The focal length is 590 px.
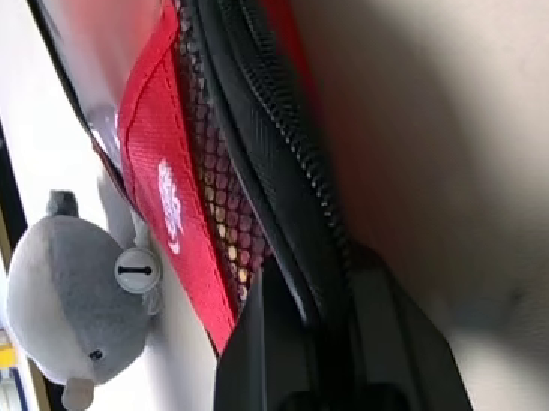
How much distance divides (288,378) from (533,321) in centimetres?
4.8

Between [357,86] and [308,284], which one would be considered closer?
[308,284]

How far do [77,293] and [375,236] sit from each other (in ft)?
0.536

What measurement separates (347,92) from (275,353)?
7.0 centimetres

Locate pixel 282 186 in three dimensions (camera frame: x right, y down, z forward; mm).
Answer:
(1, -3, 97)

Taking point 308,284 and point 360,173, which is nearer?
point 308,284

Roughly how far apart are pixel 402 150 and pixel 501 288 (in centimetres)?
3.5

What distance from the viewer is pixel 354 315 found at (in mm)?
96

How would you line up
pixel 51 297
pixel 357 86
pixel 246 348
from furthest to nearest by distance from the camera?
pixel 51 297
pixel 357 86
pixel 246 348

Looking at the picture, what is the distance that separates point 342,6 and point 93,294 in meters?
0.181

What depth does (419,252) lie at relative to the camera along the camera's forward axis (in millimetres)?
125

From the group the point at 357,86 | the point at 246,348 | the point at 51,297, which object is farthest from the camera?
the point at 51,297

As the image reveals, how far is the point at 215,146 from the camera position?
0.454 feet

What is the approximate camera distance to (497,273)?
0.353 feet

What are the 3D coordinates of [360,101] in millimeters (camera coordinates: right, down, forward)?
(19, -23, 132)

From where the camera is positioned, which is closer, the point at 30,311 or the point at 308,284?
the point at 308,284

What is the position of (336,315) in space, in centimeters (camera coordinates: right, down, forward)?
(1.0, 1.8, 9.4)

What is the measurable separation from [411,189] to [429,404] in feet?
0.179

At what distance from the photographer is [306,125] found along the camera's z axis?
9.9 cm

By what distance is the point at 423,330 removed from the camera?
9.2cm

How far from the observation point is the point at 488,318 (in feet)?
0.367

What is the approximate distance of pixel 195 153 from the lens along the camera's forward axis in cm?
14.7

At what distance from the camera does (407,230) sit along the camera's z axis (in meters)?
0.127
